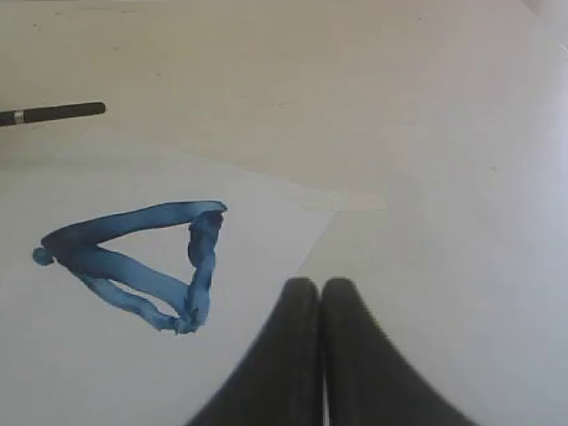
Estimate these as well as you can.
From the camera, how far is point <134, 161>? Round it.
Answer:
approx. 45 cm
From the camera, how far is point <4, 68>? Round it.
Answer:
approx. 57 cm
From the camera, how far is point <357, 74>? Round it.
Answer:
approx. 55 cm
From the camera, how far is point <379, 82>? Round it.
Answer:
approx. 54 cm
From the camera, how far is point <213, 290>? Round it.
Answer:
approx. 35 cm
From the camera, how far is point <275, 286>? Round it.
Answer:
approx. 35 cm
